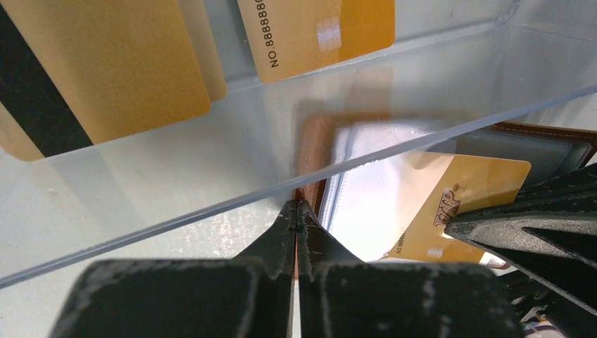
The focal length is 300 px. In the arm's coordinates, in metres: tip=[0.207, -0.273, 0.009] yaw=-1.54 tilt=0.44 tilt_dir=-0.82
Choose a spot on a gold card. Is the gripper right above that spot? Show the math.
Gold card: at (308, 34)
Spot straight below the gripper: (296, 205)
Gap right in the picture ~ 0.003 m
Gap up in the picture ~ 0.080 m
Picture right, in the arm's axes = (cos(yaw), sin(yaw)) = (cos(-1.54), sin(-1.54)) = (0.031, -1.000)
Picture up, in the arm's axes = (-sin(yaw), cos(yaw)) = (1.000, 0.031)
Move = gap right * picture right + gap up * picture up = 0.003 * (0.031, -1.000) + 0.080 * (1.000, 0.031) = (0.080, -0.001) m
New position = tip + move = (0.207, -0.273) + (0.080, -0.001) = (0.287, -0.274) m
Distance to move = sqrt(0.080**2 + (-0.001)**2) = 0.080 m
Lined up (within 0.02 m)? 0.080 >= 0.02, so no
